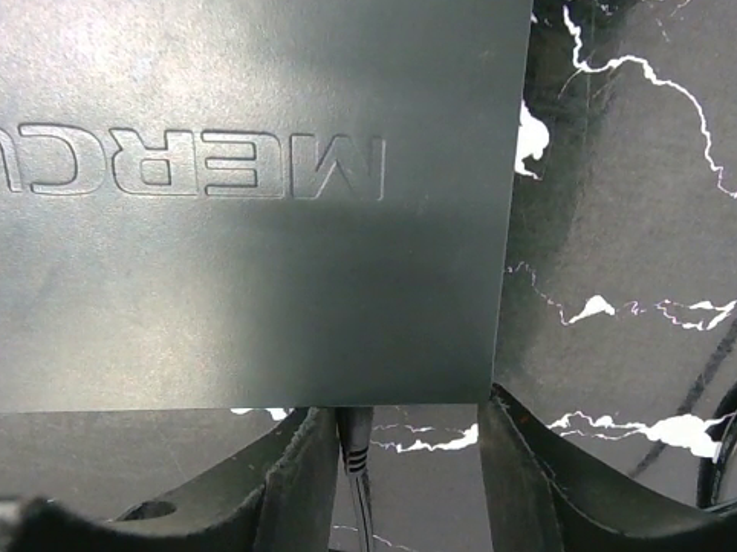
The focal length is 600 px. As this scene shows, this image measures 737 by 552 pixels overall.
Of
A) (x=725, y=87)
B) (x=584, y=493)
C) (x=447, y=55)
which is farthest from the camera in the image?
(x=725, y=87)

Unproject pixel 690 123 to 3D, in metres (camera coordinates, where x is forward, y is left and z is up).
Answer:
(0.134, -0.074, 0.035)

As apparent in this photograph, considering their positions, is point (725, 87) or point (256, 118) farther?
point (725, 87)

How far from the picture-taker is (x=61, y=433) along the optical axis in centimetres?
15.2

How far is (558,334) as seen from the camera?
15.0 cm

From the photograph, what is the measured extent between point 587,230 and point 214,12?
3.65 inches

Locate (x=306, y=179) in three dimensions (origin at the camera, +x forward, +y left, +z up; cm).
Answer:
(10.8, 1.1, 1.7)

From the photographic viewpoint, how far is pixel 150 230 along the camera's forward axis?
0.11 meters

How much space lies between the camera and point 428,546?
170 mm

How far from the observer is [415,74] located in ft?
0.34

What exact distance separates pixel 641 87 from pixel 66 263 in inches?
4.84

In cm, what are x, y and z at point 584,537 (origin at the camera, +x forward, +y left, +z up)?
(5.7, -2.2, -2.6)

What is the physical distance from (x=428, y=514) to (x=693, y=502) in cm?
8.2

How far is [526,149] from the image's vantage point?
13.4cm

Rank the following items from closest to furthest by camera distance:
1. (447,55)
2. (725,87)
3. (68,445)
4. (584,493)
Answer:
1. (584,493)
2. (447,55)
3. (725,87)
4. (68,445)

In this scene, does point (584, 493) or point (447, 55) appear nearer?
point (584, 493)

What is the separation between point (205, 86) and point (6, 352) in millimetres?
64

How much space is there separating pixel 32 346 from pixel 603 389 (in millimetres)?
134

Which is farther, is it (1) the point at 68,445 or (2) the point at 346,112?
(1) the point at 68,445

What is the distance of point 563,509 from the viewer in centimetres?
7.0

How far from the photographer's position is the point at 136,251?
0.367 ft

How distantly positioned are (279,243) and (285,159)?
15 millimetres

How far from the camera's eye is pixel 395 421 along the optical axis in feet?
0.51
